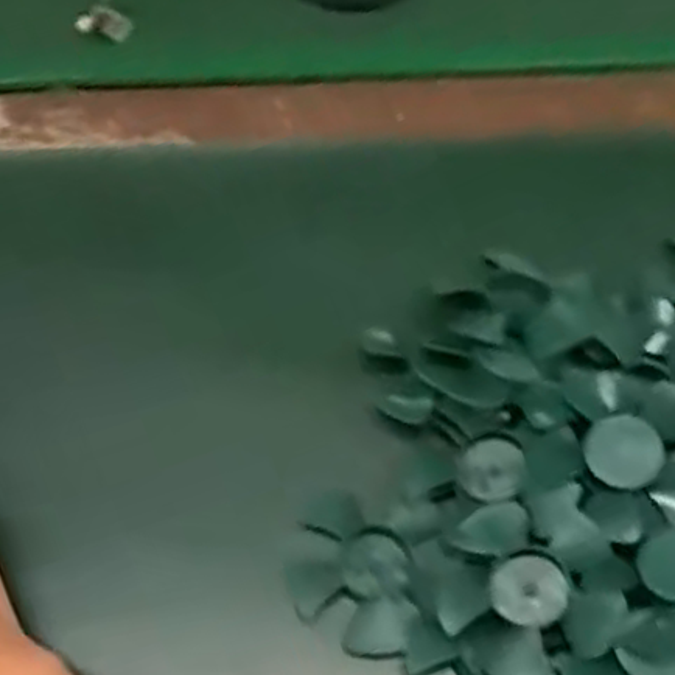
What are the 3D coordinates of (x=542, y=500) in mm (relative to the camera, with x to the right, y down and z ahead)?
(85, 67, 419)

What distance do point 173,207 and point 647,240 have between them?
0.779 ft

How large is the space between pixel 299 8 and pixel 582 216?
0.190 m

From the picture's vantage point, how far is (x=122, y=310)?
1.708ft

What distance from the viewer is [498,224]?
19.99 inches

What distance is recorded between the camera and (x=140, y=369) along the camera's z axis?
522 mm

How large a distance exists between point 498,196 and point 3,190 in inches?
9.50

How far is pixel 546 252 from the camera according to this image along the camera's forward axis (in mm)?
513

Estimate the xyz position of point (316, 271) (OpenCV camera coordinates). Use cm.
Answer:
(-1.0, -3.3, 51.7)

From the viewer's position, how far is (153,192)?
0.522 m

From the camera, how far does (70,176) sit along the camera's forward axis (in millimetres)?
520

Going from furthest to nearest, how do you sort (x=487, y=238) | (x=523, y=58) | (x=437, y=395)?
(x=523, y=58) > (x=487, y=238) > (x=437, y=395)

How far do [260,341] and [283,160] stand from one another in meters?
0.090

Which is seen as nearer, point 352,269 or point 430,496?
point 430,496

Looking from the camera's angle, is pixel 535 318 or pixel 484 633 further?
pixel 535 318

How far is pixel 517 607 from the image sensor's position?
0.405 m

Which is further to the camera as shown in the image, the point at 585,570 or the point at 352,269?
the point at 352,269

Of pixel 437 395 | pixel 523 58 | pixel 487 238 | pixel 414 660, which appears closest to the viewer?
pixel 414 660

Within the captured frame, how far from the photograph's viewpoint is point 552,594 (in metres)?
0.408

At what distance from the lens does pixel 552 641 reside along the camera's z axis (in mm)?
398

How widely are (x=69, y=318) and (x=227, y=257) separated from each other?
0.084m

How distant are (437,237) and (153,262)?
14.2 centimetres

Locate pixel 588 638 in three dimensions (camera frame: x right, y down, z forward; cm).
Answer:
(9.8, 11.7, 38.7)
